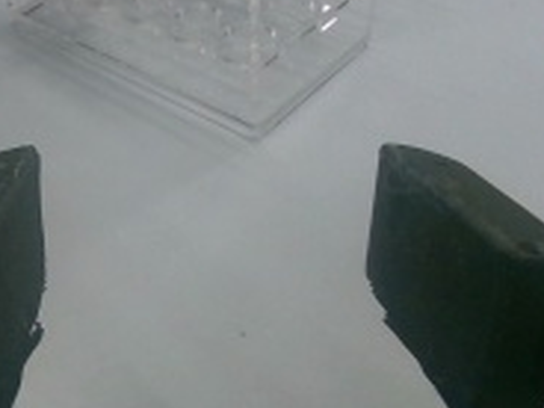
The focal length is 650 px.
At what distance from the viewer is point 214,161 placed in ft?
0.780

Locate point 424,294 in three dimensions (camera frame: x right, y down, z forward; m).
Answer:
(0.021, 0.013, 0.094)

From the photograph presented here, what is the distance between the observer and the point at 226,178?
0.231m

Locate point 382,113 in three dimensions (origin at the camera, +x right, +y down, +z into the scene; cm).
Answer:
(4.1, -3.5, 25.8)

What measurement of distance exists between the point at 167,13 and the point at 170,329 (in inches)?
4.72

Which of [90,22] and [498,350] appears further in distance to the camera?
[90,22]

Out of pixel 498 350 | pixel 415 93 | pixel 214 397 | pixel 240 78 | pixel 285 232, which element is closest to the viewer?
pixel 498 350

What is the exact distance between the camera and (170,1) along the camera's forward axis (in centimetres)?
23.3

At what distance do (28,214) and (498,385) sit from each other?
6.7 cm

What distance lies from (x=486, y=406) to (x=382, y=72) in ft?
0.687

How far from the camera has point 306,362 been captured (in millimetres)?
183

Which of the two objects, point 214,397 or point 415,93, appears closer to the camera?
point 214,397

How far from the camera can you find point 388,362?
184mm

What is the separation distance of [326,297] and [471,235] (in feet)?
0.383

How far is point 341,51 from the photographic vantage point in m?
0.280

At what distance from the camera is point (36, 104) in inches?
10.19

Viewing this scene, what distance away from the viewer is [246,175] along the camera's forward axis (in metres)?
0.232

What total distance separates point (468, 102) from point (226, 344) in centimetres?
14.3

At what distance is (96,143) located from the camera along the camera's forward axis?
24.3 cm

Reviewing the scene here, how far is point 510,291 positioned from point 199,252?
0.138m

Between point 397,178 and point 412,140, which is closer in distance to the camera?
point 397,178

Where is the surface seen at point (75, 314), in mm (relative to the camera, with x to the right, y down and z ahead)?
(-60, 34, 189)

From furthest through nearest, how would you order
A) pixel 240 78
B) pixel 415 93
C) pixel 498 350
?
pixel 415 93, pixel 240 78, pixel 498 350
